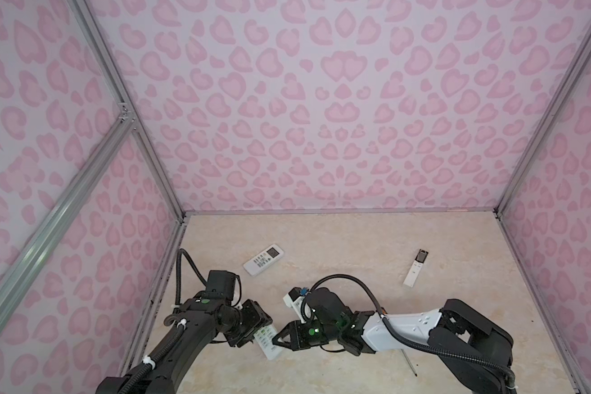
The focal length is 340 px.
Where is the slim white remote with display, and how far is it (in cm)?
(417, 264), 105.9 cm
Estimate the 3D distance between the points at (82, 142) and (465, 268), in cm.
110.8
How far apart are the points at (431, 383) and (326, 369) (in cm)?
26.8
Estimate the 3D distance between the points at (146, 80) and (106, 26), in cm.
13.4
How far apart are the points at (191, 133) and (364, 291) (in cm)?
70.2
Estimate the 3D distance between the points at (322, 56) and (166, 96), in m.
0.439
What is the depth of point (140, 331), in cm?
97.6
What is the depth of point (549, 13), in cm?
79.6
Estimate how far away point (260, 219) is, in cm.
121.7
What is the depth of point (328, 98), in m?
0.950
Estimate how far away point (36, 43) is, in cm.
66.4
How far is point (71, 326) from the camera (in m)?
0.758
